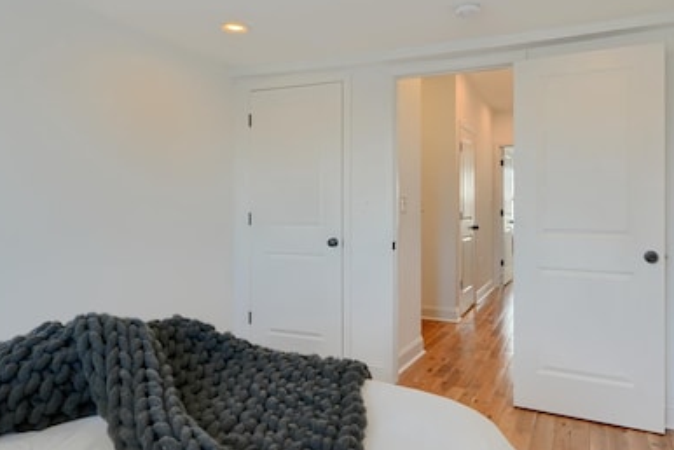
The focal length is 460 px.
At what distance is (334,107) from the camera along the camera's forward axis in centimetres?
312

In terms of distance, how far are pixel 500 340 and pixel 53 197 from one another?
3473 mm

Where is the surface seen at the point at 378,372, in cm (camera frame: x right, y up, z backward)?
(27, -97, -310)

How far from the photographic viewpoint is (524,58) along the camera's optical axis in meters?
2.66

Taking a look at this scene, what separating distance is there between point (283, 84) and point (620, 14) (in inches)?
80.9

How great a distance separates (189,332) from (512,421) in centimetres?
203

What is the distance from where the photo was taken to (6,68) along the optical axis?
2.02 meters

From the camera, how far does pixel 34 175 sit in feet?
7.04

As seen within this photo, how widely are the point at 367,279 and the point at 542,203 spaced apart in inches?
46.8

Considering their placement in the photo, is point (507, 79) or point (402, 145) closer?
point (402, 145)

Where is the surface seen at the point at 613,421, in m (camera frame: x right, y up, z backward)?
(1.47, -1.04, -2.49)

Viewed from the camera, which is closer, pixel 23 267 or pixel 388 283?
pixel 23 267

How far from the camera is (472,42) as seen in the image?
2672 millimetres

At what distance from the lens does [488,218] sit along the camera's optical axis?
6039 mm

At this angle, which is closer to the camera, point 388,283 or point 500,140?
point 388,283

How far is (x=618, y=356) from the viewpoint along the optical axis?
2.46 metres

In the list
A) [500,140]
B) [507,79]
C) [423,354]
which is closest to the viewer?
[423,354]

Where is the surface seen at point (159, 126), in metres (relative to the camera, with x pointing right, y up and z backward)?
(-1.08, 0.60, -2.81)

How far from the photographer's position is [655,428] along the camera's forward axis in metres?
2.39

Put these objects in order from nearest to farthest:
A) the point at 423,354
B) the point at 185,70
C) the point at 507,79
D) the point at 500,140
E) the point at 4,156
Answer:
the point at 4,156 → the point at 185,70 → the point at 423,354 → the point at 507,79 → the point at 500,140

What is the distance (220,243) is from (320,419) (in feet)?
8.17

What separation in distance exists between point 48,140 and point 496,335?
145 inches

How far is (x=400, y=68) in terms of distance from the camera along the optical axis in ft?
9.74
